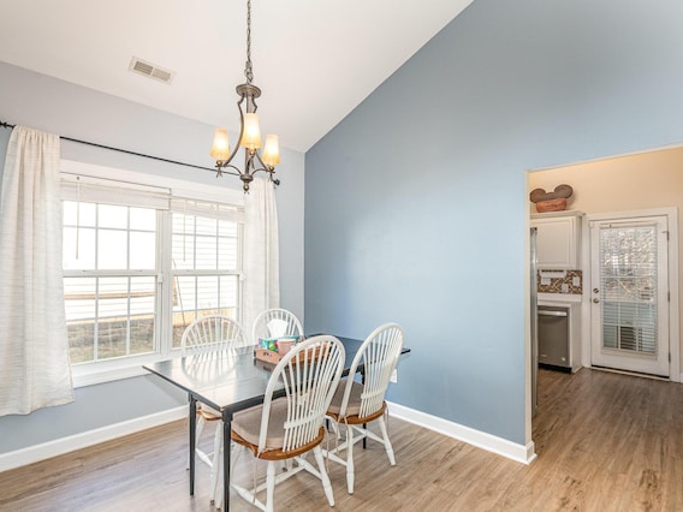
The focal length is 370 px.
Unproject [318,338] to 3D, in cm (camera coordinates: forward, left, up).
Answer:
(184, 12, -41)

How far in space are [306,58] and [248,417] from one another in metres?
2.76

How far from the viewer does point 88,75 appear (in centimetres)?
268

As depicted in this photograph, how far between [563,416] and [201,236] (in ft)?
12.3

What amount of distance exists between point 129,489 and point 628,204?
5812 mm

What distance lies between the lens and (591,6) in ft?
7.78

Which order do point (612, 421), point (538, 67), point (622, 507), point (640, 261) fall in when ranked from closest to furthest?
point (622, 507) < point (538, 67) < point (612, 421) < point (640, 261)

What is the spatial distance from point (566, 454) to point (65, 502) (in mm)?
3262

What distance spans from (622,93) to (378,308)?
2.43m

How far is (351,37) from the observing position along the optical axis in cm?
299

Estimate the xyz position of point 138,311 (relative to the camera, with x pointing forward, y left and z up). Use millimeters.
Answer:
(3162, 1734, -478)

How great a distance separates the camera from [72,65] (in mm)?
2585

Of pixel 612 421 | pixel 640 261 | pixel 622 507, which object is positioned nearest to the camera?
pixel 622 507

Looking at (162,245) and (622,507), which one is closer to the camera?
(622,507)

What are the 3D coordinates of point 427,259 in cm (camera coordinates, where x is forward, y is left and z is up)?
(318, -75, -3)

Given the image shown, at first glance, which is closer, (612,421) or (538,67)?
(538,67)

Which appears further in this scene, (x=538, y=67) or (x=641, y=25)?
(x=538, y=67)

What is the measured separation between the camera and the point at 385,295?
3.51 metres

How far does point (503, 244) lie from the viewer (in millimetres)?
2726

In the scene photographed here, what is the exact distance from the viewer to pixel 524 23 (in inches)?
105

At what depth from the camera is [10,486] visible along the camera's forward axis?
226cm

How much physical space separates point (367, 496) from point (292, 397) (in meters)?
0.89

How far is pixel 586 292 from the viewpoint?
496 cm
